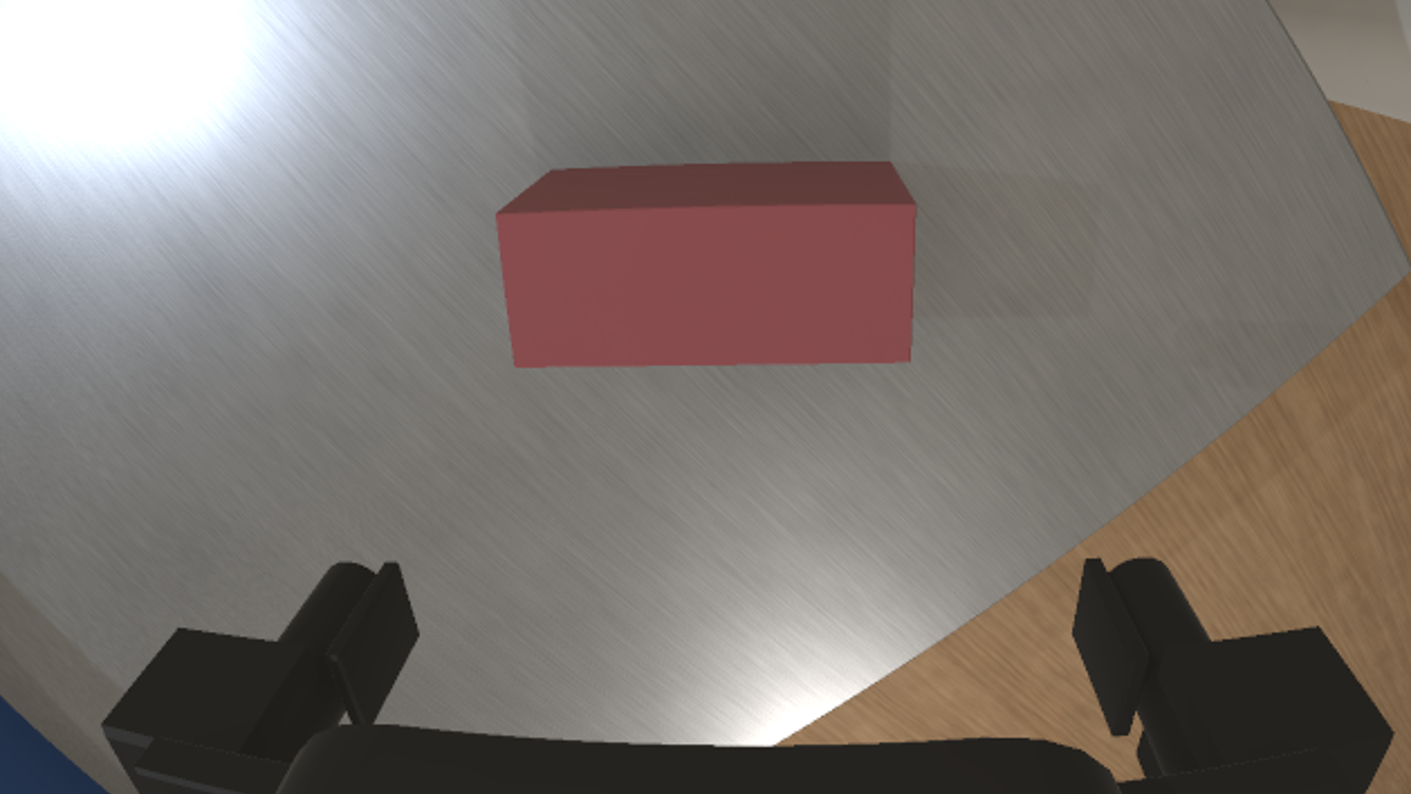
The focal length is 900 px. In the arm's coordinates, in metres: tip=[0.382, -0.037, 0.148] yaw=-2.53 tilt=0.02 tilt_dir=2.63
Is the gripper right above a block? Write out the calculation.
Block: pixel (709, 265)
Going straight down, the gripper lands at: (757, 331)
Error right in the picture ≈ -0.010 m
Error up in the picture ≈ 0.017 m
Picture right, in the arm's axes = (cos(yaw), sin(yaw)) = (cos(-2.53), sin(-2.53)) = (-0.819, -0.574)
Picture up, in the arm's axes = (-sin(yaw), cos(yaw)) = (0.574, -0.819)
Move = error right * picture right + error up * picture up = -0.010 * (-0.819, -0.574) + 0.017 * (0.574, -0.819) = (0.018, -0.008) m
New position = tip + move = (0.382, -0.037) + (0.018, -0.008) = (0.400, -0.045) m
Length of the move = sqrt(0.018^2 + (-0.008)^2) = 0.01970 m
Lined up (within 0.02 m)? 0.01970 < 0.02, so yes
